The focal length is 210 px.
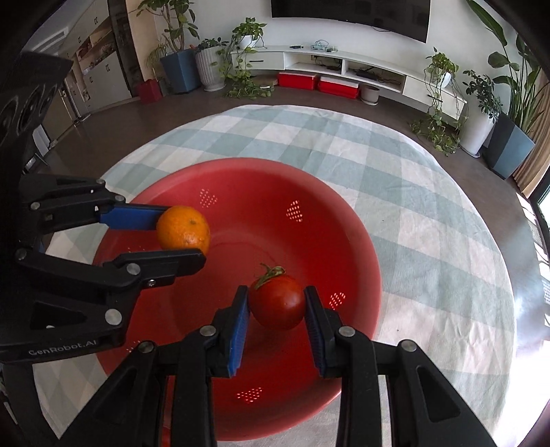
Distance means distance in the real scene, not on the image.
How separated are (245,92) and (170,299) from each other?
1914mm

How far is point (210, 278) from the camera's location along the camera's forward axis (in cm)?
16.9

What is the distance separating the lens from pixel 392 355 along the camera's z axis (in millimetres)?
64

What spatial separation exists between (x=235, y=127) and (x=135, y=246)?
253 mm

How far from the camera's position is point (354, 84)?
1339 mm

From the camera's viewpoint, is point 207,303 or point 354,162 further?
point 354,162

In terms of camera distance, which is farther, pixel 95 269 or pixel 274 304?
pixel 274 304

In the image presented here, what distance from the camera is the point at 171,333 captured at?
0.461 ft

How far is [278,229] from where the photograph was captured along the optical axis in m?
0.181

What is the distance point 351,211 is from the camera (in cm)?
13.5

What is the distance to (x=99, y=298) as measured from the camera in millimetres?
63

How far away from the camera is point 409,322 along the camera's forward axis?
14.1 cm

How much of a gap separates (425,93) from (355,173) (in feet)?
5.268

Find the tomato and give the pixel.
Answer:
(277,303)

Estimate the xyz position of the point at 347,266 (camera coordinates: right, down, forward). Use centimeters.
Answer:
(4.4, 1.7, 12.4)

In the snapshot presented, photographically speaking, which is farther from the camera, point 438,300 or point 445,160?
point 445,160

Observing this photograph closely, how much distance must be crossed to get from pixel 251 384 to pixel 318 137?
12.03 inches

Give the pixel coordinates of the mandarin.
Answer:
(183, 227)

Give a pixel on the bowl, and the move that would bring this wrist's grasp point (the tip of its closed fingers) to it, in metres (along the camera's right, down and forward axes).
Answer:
[347, 220], offset (0.046, -0.049, 0.003)

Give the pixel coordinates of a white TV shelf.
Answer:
(343, 62)

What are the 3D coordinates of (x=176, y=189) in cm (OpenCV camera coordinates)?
(-8.4, -4.2, 16.2)
